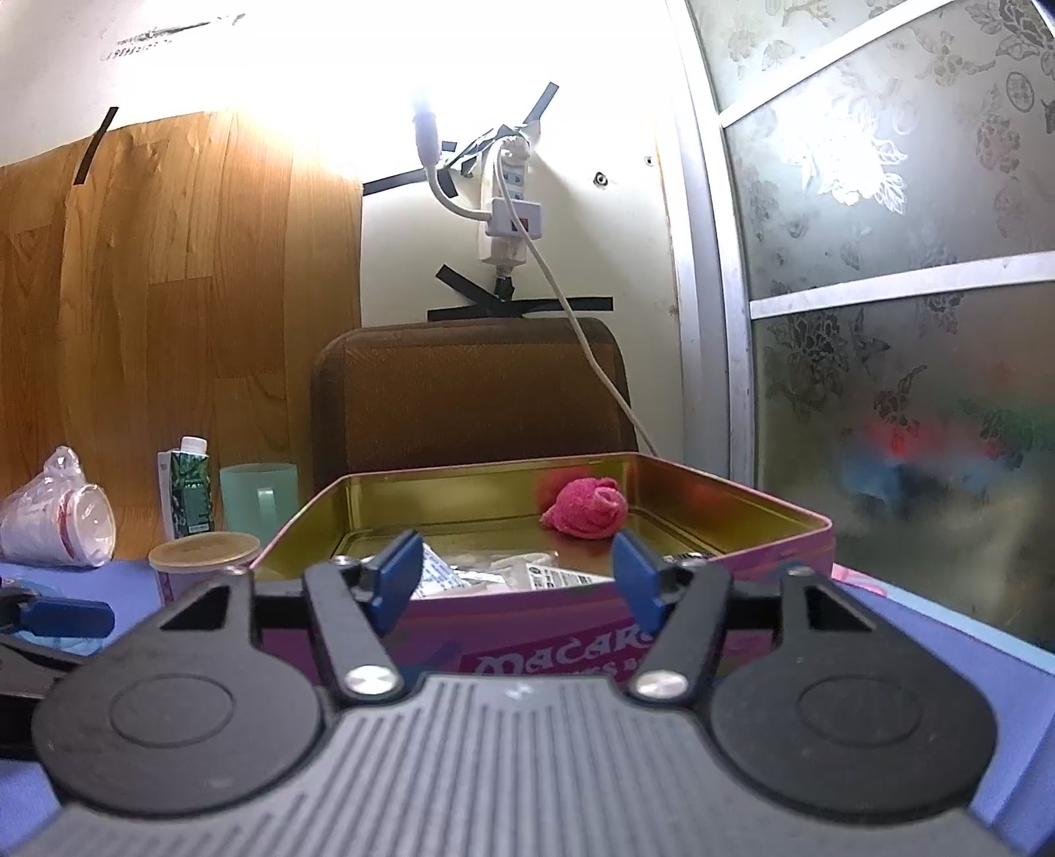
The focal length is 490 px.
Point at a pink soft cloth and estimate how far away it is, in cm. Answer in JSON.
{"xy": [587, 507], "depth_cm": 40.8}
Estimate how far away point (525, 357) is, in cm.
50.0
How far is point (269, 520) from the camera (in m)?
0.356
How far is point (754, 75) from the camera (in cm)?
41.7
